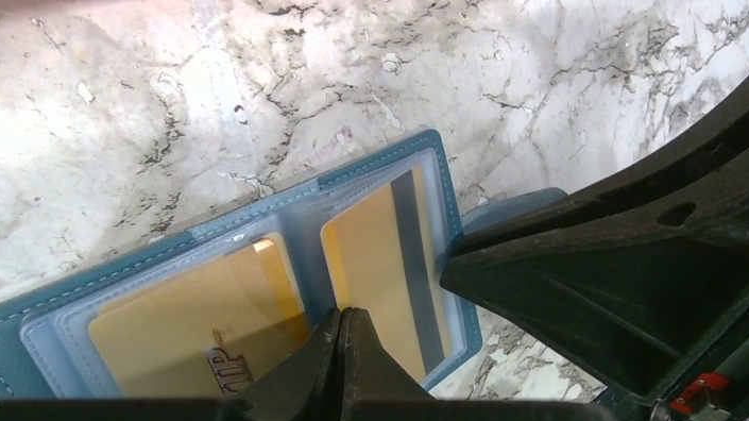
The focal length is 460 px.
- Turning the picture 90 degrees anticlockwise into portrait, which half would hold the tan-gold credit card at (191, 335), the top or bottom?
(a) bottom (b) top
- (a)
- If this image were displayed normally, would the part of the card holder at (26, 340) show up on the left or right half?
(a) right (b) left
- (b)
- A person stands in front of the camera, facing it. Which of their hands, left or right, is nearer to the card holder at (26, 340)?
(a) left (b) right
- (b)
